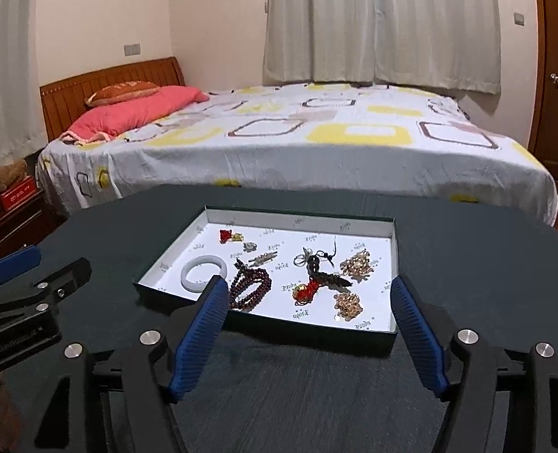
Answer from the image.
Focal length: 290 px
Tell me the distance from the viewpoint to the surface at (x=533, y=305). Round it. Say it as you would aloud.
twenty-six centimetres
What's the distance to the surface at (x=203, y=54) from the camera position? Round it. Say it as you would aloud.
one hundred ninety-nine centimetres
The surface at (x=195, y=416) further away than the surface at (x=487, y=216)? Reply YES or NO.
NO
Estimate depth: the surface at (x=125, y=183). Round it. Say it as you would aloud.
eighty-eight centimetres
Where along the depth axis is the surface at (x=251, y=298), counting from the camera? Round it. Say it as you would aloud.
thirty-five centimetres
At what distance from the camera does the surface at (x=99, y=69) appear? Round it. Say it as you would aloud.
one hundred forty-four centimetres
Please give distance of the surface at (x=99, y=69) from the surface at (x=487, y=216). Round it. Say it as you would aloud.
two hundred eighteen centimetres
